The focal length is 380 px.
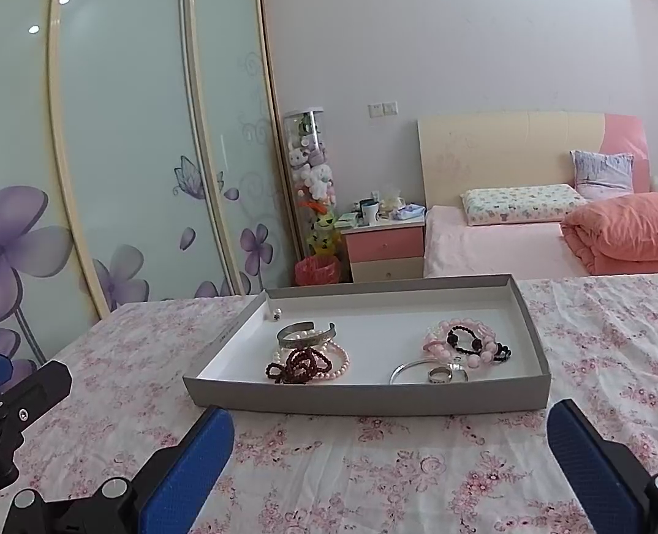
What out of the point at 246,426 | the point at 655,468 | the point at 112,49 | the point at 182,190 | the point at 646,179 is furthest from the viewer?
the point at 646,179

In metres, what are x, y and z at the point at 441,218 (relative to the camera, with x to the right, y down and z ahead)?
(0.598, -0.265, 1.964)

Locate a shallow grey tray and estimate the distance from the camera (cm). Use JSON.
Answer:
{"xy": [367, 396], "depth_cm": 27.8}

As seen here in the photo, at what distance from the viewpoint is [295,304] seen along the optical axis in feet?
1.66

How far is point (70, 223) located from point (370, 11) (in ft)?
6.74

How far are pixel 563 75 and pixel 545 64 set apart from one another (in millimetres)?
130

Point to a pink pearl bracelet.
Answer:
[344,369]

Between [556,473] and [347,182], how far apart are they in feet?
7.55

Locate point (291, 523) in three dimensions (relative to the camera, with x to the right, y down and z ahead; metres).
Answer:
(-0.031, 0.163, 0.204)

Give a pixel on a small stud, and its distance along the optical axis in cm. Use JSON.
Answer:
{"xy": [277, 313], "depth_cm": 50.0}

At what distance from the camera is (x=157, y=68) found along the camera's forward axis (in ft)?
4.28

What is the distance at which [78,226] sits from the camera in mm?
927

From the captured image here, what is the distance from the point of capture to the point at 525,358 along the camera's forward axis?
0.31 meters

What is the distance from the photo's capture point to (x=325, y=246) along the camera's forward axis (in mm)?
2326

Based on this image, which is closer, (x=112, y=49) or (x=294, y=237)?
(x=112, y=49)

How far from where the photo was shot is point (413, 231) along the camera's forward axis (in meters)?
2.01

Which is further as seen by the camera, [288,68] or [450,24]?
[288,68]

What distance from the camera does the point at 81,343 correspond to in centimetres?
56.9

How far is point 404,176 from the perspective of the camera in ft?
7.48

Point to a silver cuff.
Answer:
(304,333)

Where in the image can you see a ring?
[434,374]

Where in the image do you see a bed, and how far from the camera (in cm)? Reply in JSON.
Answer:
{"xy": [499, 250], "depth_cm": 142.4}

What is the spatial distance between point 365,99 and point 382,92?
11.4 cm
